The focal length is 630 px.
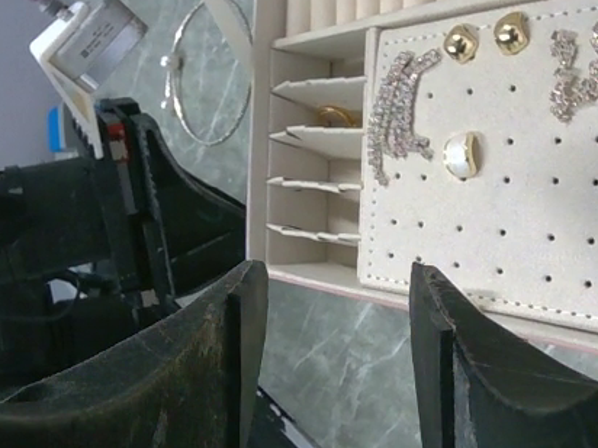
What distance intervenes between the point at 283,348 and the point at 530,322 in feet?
0.797

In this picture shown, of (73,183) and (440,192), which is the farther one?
(73,183)

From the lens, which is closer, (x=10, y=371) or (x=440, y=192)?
(x=440, y=192)

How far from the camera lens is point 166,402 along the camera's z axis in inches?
3.14

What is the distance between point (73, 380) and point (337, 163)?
0.722 ft

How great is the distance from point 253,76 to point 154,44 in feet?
0.971

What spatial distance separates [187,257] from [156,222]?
0.114ft

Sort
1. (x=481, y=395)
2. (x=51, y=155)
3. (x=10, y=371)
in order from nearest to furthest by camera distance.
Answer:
(x=481, y=395) < (x=10, y=371) < (x=51, y=155)

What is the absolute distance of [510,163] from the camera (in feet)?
0.616

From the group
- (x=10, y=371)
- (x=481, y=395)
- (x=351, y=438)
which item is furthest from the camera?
(x=10, y=371)

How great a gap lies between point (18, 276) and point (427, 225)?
21.1cm

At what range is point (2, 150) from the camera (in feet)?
2.374

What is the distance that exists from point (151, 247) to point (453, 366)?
0.880 feet

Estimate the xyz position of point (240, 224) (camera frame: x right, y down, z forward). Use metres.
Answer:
(-0.033, 0.000, 0.372)

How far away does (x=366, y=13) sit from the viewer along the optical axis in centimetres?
24.6

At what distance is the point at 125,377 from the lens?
0.276ft

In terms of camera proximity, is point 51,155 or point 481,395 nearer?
point 481,395

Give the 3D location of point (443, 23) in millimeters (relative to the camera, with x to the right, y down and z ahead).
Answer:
(50, -69, 210)

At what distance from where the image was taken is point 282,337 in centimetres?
41.0

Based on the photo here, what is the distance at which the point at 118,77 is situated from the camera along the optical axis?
1.968 ft

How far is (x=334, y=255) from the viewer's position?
273 mm

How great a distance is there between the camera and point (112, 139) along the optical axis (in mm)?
313

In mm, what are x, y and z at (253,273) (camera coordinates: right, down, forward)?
(-10, 11, 145)
